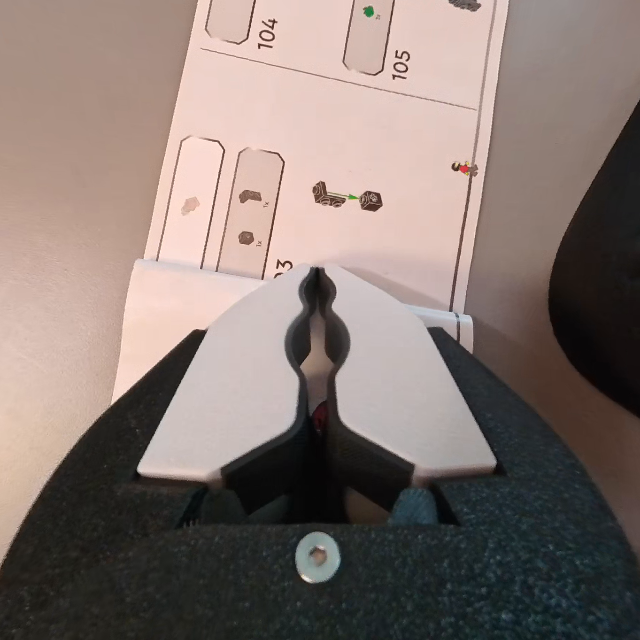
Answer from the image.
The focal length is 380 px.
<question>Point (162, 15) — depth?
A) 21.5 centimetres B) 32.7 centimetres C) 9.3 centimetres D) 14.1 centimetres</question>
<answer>D</answer>
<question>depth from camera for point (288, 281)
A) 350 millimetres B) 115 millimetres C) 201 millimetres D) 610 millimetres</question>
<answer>B</answer>
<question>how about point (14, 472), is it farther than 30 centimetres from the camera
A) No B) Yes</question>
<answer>A</answer>
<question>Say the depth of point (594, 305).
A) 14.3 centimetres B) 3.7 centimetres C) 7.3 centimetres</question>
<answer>A</answer>
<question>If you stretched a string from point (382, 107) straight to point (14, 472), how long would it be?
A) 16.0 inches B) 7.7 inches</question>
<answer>B</answer>
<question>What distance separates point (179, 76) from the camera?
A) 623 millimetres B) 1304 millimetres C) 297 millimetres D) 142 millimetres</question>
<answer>D</answer>
